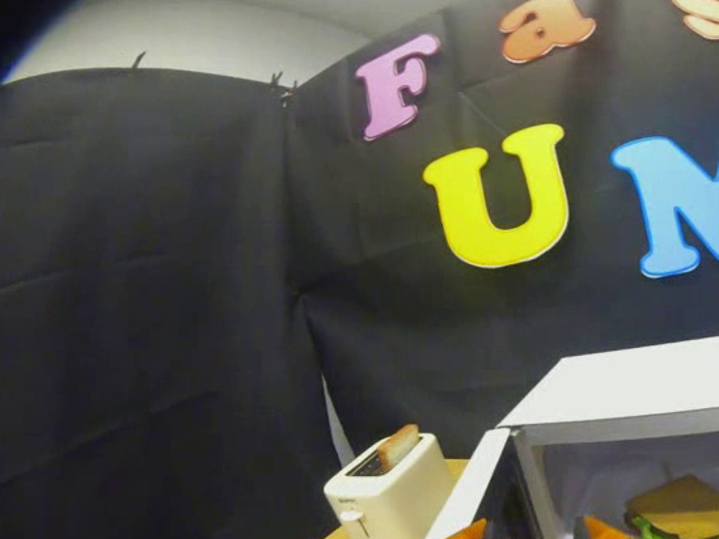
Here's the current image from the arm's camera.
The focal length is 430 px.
### How far away from the viewer does the small white toaster at (387, 499) sit in centimeters? Tell me briefly.
Close to 49.3 cm.

### Please report the distance between the lens and pixel (331, 332). Report lengths in centimeters. Tell me briefly.
About 111.9 cm from the camera.

### Let me know how far beyond pixel (603, 135) pixel (358, 317) sits along the viewing direction. Report lengths in centimeters. Tell me briefly.
Close to 38.2 cm.

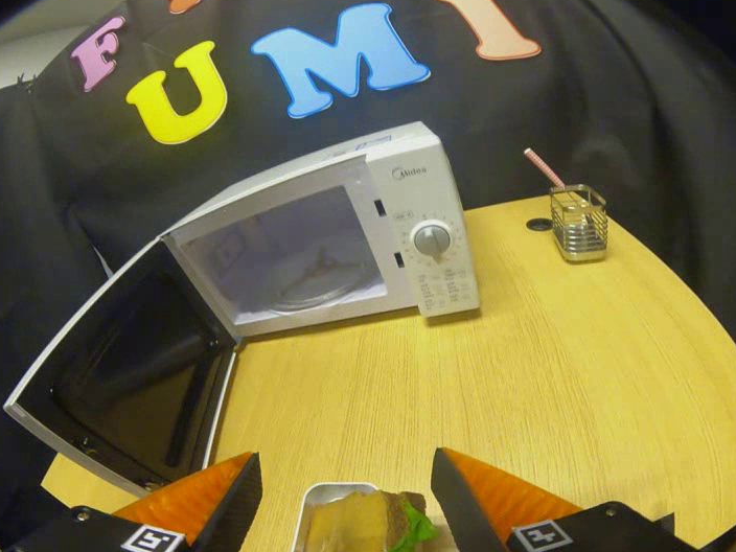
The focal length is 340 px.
### How far away from the viewer does pixel (253, 86) sit in centimeters? Tell me briefly.
Close to 67.3 cm.

### Please report the distance between the lens and pixel (446, 360). Report lengths in centimeters. Tell me briefly.
About 37.1 cm from the camera.

### Let me know how far beyond pixel (367, 222) pixel (250, 155) sits along the viewing direction. Report lengths in centimeters. Tell me briefly.
Close to 39.9 cm.

